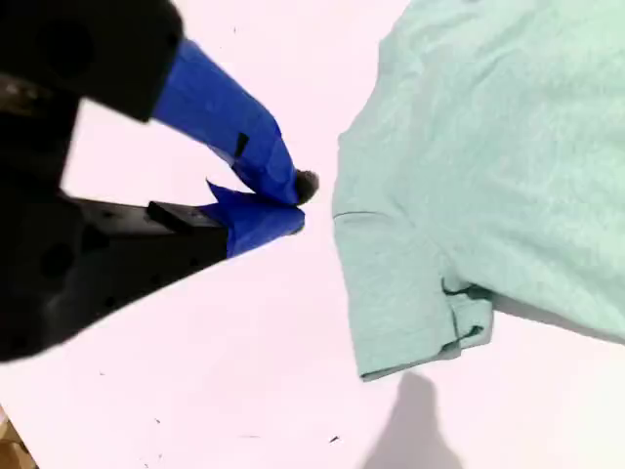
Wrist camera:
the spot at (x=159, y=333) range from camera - 282 millimetres
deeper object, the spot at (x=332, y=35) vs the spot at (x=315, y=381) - the spot at (x=332, y=35)
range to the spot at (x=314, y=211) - 232 millimetres
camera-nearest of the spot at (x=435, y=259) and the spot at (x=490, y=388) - the spot at (x=490, y=388)
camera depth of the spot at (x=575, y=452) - 133 millimetres
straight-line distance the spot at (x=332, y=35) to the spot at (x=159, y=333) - 242 millimetres
